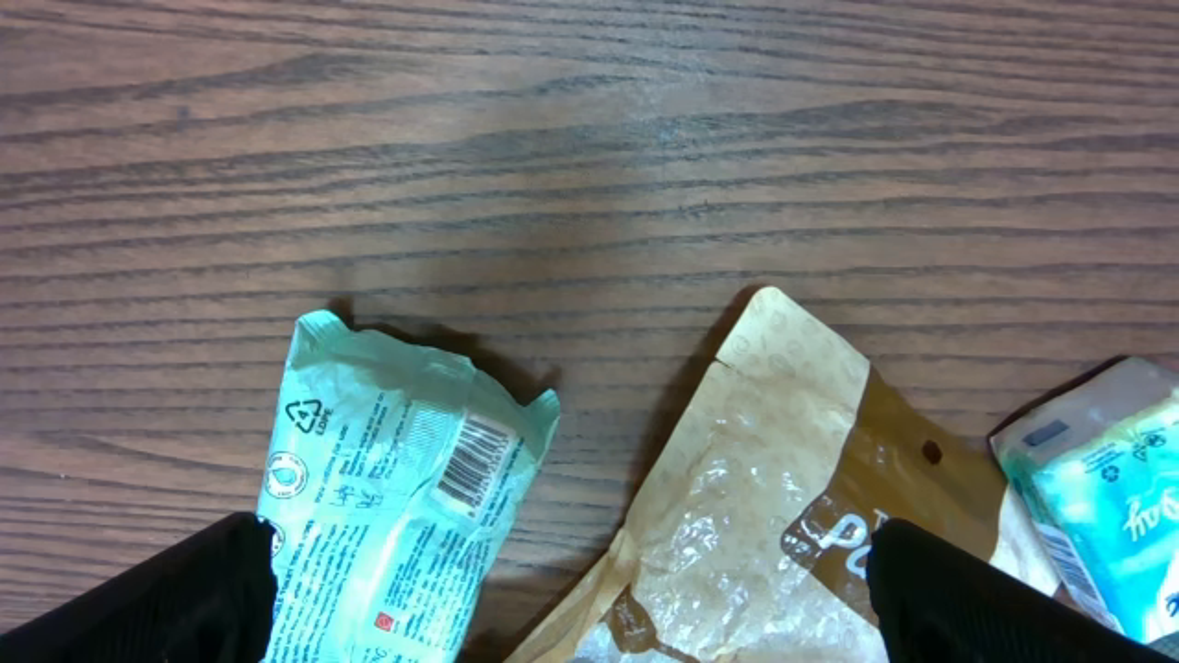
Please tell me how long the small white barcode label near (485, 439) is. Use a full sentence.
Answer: The physical length of the small white barcode label near (485, 439) comes to roughly 2.8 centimeters.
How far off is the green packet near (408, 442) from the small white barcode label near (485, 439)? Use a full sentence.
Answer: distance from the small white barcode label near (485, 439) to the green packet near (408, 442) is roughly 2.1 centimeters
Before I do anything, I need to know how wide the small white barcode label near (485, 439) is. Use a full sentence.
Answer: Width-wise, the small white barcode label near (485, 439) comes in at 1.4 centimeters.
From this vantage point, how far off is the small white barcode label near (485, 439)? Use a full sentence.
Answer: The camera's distance to the small white barcode label near (485, 439) comes out to 16.8 centimeters.
